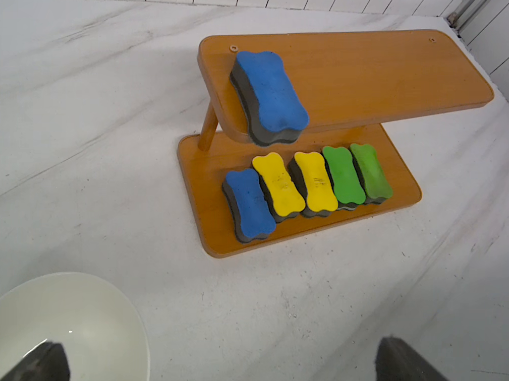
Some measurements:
What is the current distance between the fingertips and the white bowl located at (87, 329)? No need to be exact.
Answer:
21 centimetres
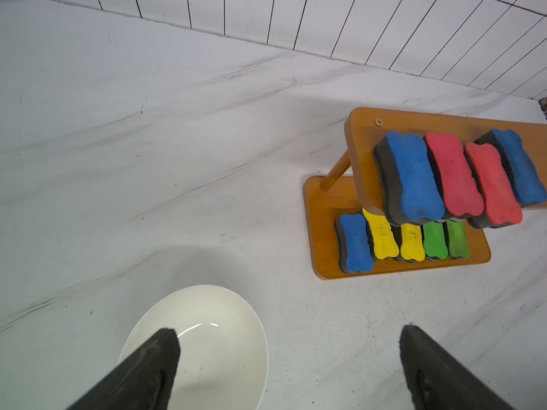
What is the current distance between the fingertips and the white bowl located at (226, 347)? No need to be exact.
Answer:
19 centimetres
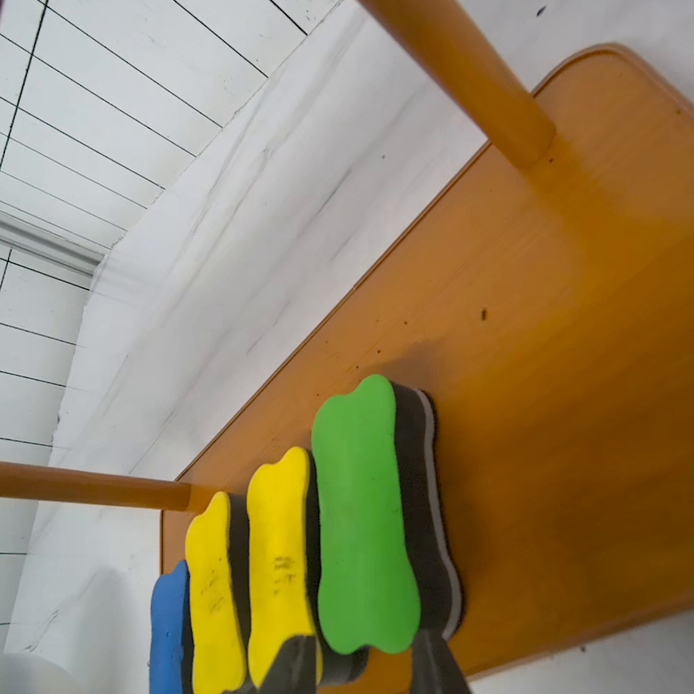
What is the current distance between the fingertips and the blue eraser located at (166, 663)? No need to be exact.
Answer:
15 centimetres
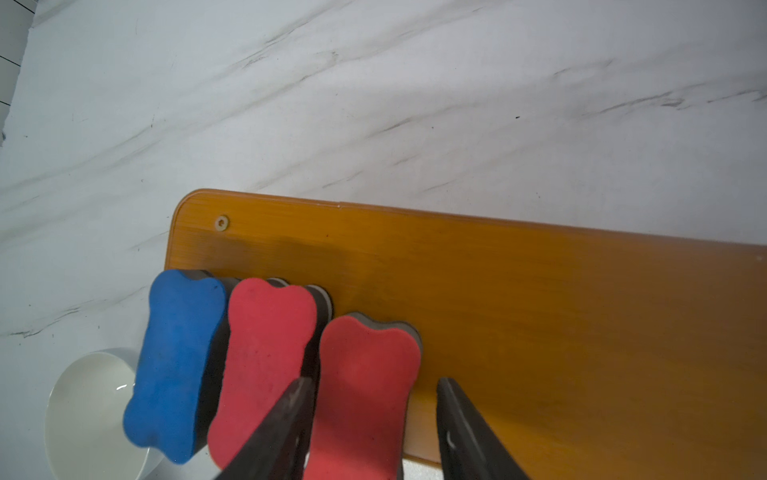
What is the current distance between the fingertips and the end red bone-shaped foam eraser located at (365, 365)? No need to be exact.
Answer:
1 centimetre
